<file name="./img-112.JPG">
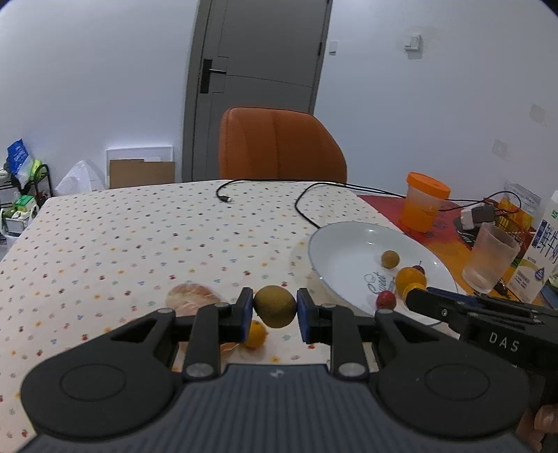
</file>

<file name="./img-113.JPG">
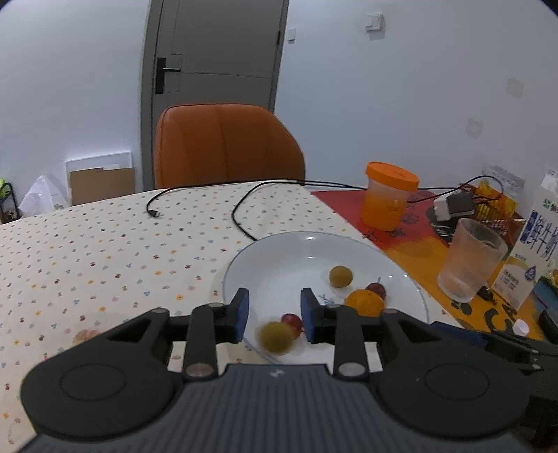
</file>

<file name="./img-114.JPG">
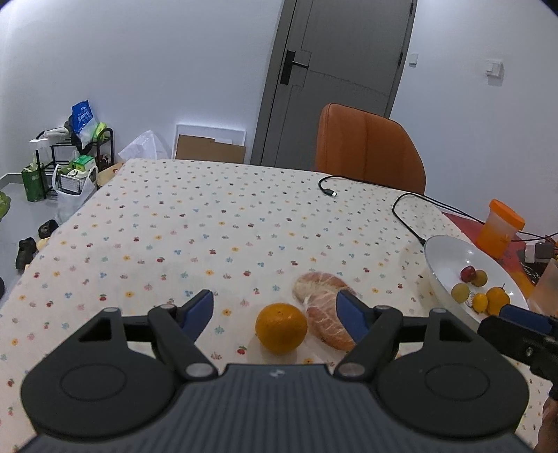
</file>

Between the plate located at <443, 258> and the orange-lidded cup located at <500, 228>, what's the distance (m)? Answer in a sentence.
The real-world distance between the plate located at <443, 258> and the orange-lidded cup located at <500, 228> is approximately 0.244 meters.
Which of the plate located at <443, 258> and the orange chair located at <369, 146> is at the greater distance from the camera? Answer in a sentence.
Of the two, the plate located at <443, 258> and the orange chair located at <369, 146>, the farther is the orange chair.
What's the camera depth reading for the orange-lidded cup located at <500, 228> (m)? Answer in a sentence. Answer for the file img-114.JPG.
The picture puts the orange-lidded cup located at <500, 228> at a depth of 0.397 meters.
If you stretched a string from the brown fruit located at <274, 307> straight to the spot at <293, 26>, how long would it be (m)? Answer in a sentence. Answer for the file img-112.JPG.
The brown fruit located at <274, 307> and the spot at <293, 26> are 1.833 meters apart.
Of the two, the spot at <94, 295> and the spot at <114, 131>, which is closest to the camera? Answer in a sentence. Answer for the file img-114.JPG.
Of the spot at <94, 295> and the spot at <114, 131>, the camera is closer to the spot at <94, 295>.
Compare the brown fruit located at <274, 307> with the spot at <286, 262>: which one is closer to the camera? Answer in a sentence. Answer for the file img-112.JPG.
Comparing how far the brown fruit located at <274, 307> and the spot at <286, 262> are from the camera, the nearer is the brown fruit located at <274, 307>.
